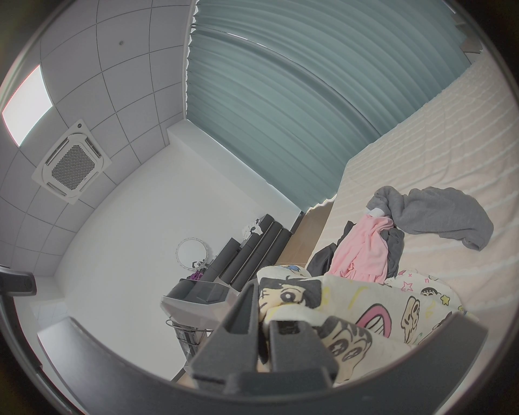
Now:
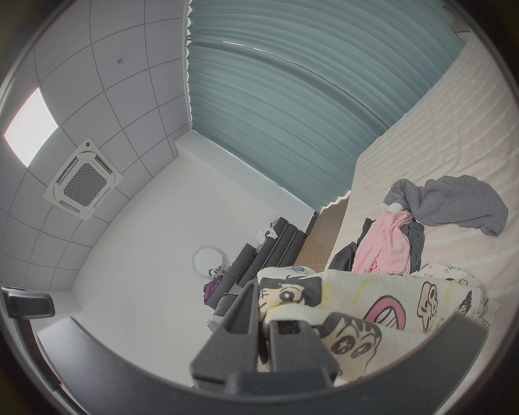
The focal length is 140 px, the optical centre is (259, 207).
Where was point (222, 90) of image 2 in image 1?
[220, 81]
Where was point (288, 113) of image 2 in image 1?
[283, 111]
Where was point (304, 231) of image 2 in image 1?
[289, 229]
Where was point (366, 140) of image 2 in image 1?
[358, 146]
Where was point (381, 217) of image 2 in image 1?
[362, 221]
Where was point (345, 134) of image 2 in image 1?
[337, 138]
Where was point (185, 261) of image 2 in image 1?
[168, 252]
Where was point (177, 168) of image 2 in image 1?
[167, 157]
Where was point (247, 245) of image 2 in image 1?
[232, 239]
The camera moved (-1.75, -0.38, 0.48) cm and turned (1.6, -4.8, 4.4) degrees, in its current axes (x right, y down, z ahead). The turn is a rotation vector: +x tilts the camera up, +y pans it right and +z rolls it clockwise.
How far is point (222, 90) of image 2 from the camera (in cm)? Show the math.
Match in image 1: (220, 81)
Lens distortion: too large to triangulate
Depth ≈ 145.5 cm
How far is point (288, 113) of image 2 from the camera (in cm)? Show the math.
Match in image 1: (283, 111)
Lens distortion: too large to triangulate
Depth ≈ 134.1 cm
